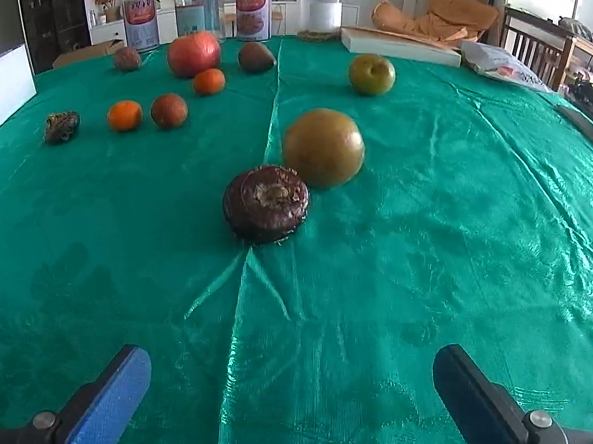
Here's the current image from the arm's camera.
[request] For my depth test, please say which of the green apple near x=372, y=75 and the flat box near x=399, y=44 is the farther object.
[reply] The flat box.
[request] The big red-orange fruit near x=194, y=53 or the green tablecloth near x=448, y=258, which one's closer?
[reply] The green tablecloth.
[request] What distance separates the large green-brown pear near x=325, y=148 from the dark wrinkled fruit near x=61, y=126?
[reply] Approx. 25.4cm.
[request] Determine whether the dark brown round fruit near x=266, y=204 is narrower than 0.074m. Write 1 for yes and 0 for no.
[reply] 1
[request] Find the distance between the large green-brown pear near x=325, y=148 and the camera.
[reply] Approx. 18.0cm.
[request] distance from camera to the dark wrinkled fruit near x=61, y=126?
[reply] Approx. 24.9cm.
